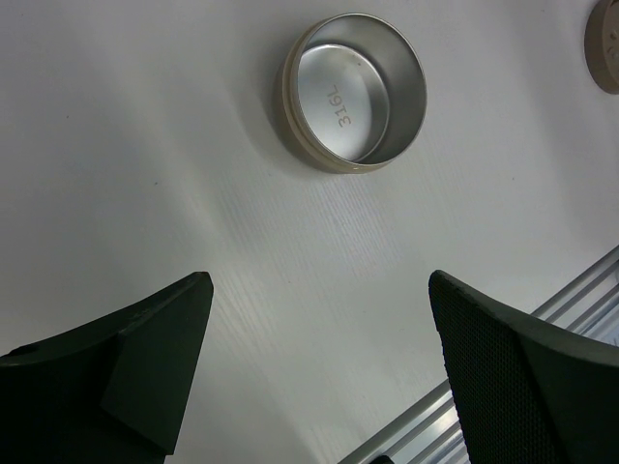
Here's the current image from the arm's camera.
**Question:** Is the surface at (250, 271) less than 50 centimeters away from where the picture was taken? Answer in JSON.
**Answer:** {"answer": true}

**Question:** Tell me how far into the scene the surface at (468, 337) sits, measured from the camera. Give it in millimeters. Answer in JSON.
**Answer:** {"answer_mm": 109}

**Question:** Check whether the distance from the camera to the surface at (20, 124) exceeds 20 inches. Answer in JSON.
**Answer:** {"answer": false}

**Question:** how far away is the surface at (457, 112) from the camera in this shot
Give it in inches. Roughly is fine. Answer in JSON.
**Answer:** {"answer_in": 15}

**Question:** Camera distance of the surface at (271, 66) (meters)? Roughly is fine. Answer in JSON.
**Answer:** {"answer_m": 0.30}

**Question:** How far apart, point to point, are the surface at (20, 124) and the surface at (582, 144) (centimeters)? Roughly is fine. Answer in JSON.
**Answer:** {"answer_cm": 55}

